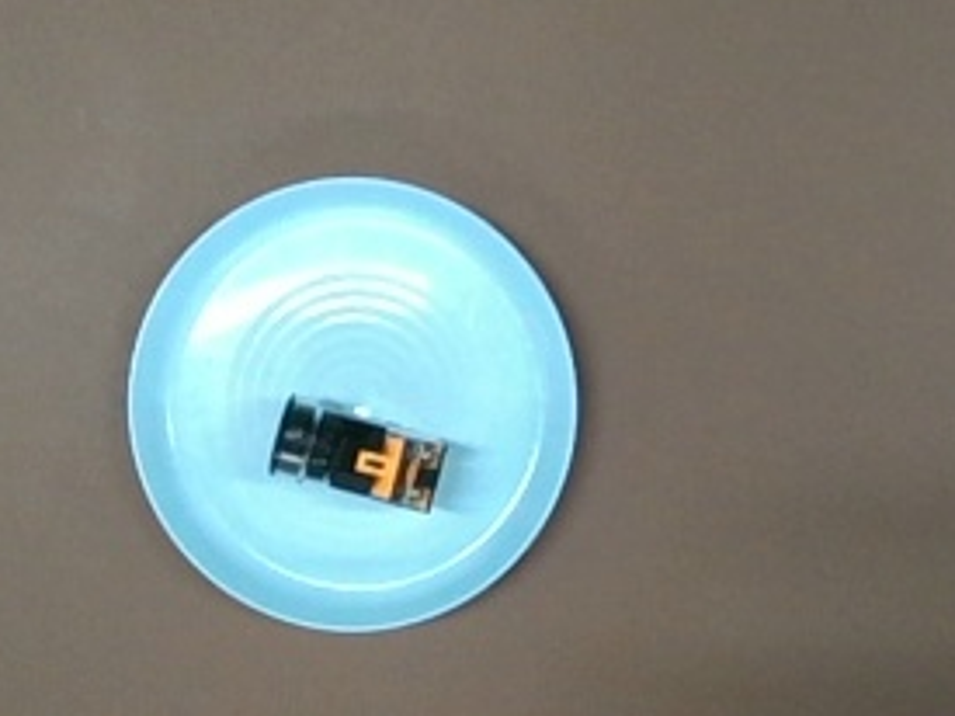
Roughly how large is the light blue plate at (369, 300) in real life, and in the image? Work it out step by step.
Real size ~ 18.6 cm
Edges: (352, 179), (352, 630)
Apparent size = 630 - 179 = 451 px
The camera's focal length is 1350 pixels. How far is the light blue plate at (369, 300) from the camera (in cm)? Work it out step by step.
Distance = focal length * real size / apparent size = 1350 * 18.6 / 451 = 55.7 cm
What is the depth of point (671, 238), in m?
0.553
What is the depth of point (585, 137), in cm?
55.4
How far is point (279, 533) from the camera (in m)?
0.571
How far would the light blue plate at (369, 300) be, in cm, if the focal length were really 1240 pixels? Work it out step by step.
Distance = focal length * real size / apparent size = 1240 * 18.6 / 451 = 51.1 cm
